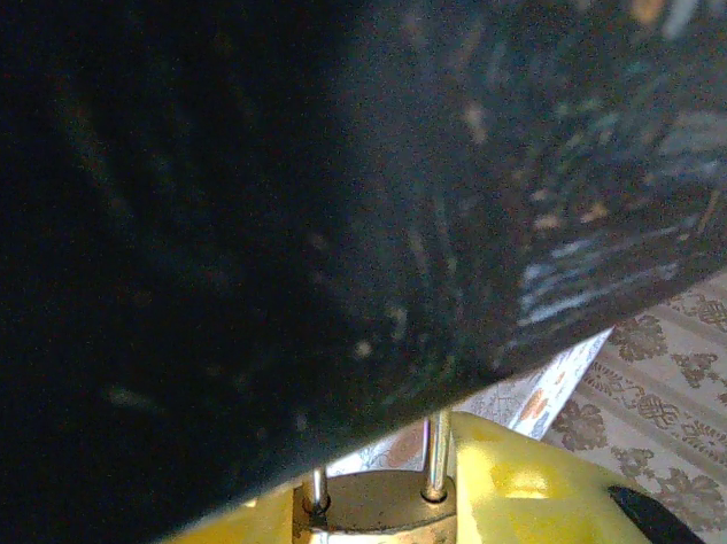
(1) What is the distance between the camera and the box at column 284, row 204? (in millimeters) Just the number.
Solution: 43
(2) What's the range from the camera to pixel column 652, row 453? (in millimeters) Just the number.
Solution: 536
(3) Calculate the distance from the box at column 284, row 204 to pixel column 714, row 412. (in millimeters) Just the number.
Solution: 658
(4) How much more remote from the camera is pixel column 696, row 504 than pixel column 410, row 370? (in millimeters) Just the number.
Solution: 443
